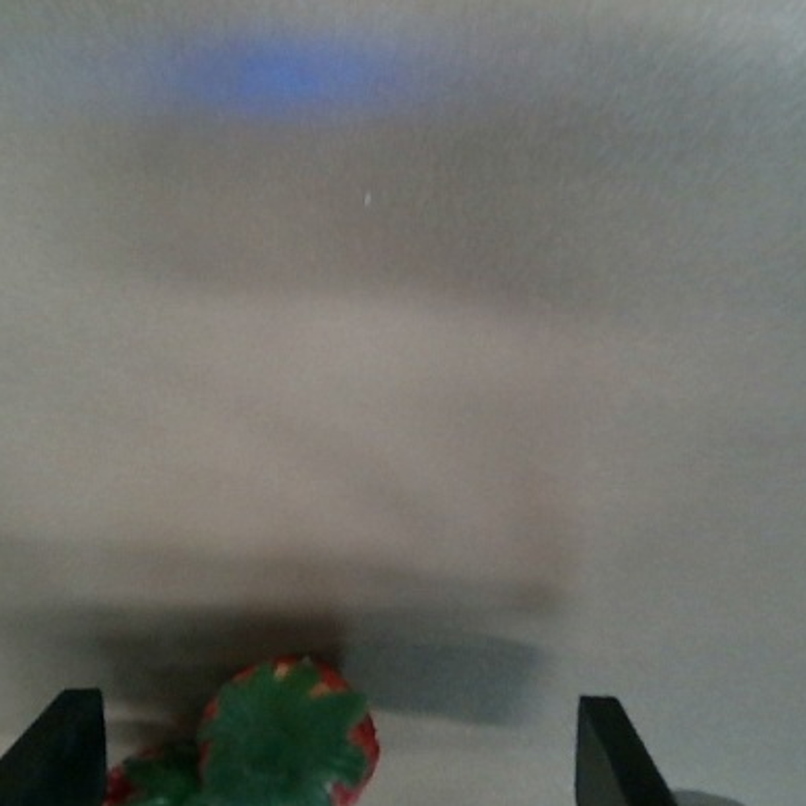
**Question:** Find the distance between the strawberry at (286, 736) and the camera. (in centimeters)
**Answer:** 13.3 cm

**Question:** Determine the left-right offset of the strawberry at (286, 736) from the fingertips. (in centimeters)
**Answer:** Left by 0.8 cm

